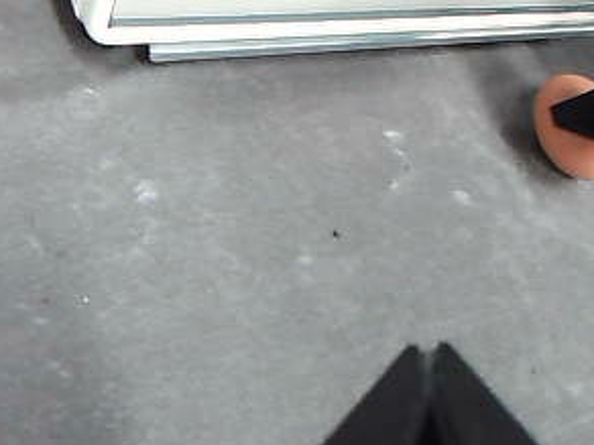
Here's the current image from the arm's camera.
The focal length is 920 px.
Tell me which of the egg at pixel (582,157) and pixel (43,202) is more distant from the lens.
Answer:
the egg at pixel (582,157)
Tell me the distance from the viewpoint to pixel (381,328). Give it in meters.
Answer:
0.387 m
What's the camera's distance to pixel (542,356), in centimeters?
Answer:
40.4 cm
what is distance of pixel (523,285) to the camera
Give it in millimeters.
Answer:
423 mm
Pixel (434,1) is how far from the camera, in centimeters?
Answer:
44.2 cm
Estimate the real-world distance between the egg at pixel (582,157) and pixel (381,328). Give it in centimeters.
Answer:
14.7 cm
